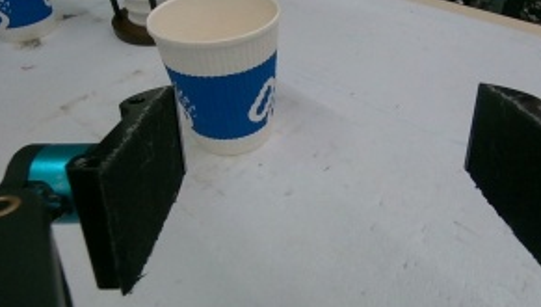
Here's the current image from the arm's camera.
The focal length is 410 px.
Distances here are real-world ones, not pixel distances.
Compute the norm of the vector from point (x=343, y=0) to point (x=415, y=90).

19.4 centimetres.

Please estimate how far point (x=77, y=56) lies from point (x=114, y=196).

37.7 centimetres.

Depth check: which is nearer the camera, point (x=343, y=0) or point (x=469, y=255)?

Point (x=469, y=255).

Work out how far point (x=461, y=192) is from the camera's viewpoint.

24.0 centimetres.

How far away does point (x=415, y=90) sit from the point where this was shot?

32.2 centimetres.

depth check: point (x=77, y=56) vs point (x=315, y=265), which is farther

Point (x=77, y=56).

In this photo, does point (x=114, y=196) lie less than 10 centimetres from the point the shot was taken from? True or false?

True.

